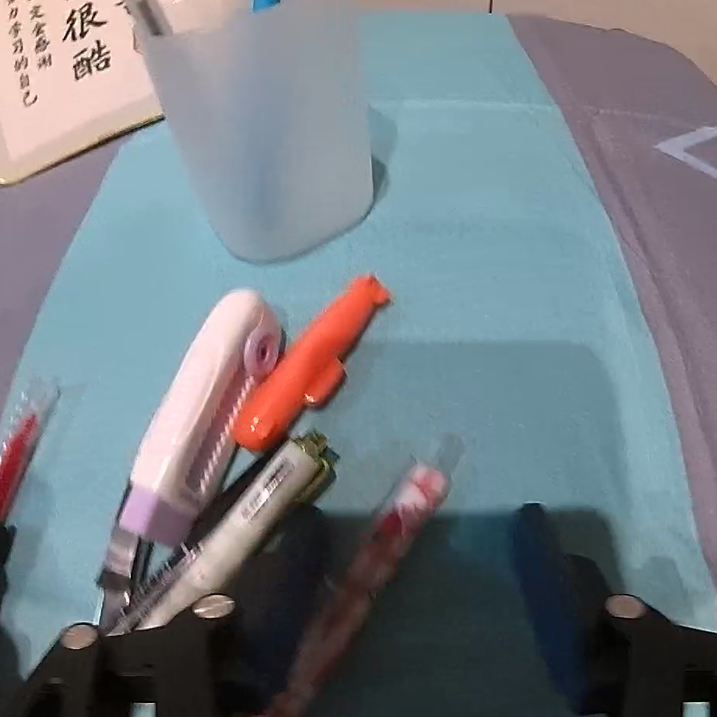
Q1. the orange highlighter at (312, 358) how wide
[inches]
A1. approximately 0.8 inches

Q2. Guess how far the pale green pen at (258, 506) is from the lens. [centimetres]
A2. approximately 11.4 centimetres

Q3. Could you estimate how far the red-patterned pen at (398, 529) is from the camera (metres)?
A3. approximately 0.120 metres

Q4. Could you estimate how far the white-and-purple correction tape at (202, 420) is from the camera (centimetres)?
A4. approximately 11.8 centimetres

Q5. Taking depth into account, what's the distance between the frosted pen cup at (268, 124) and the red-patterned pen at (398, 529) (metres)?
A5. approximately 0.121 metres

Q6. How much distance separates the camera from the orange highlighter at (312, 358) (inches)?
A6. approximately 5.5 inches

